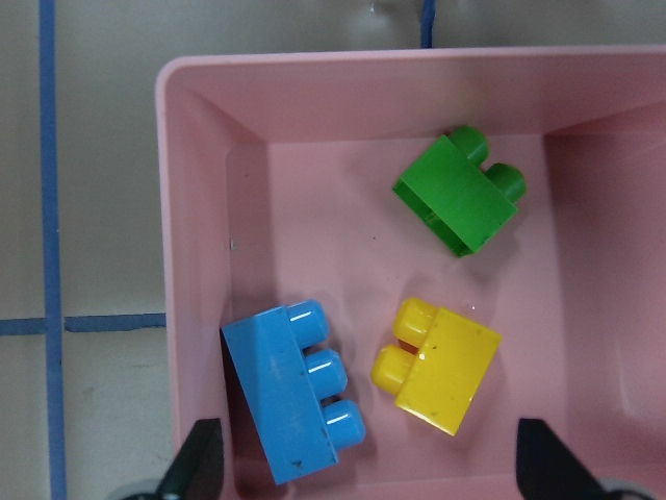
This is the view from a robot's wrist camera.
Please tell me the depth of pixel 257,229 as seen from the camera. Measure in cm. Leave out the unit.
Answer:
31.0
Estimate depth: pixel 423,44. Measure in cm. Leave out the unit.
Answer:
32.1
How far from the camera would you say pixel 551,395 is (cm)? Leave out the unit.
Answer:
31.3
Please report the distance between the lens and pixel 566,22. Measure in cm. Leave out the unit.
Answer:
32.8
